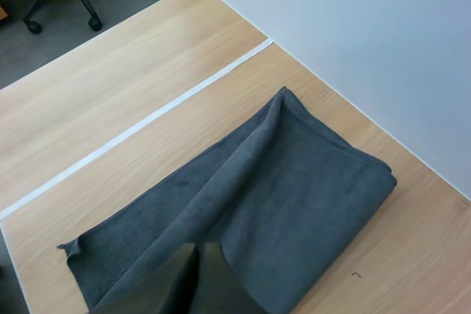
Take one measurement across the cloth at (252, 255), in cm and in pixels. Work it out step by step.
Actual size ≈ 20.6 cm
Edges: (187, 164), (290, 309)
Size in pixels = sqrt((290 - 187)^2 + (309 - 164)^2) = 178 px
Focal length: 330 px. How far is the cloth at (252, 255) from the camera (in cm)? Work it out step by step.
Distance from the camera = focal length * actual size / size in pixels = 330 * 20.6 / 178 = 38.2 cm
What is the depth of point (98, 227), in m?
0.386
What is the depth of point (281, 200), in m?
0.372
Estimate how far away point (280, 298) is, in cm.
32.2
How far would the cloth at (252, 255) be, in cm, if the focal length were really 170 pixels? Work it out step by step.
Distance from the camera = focal length * actual size / size in pixels = 170 * 20.6 / 178 = 19.7 cm
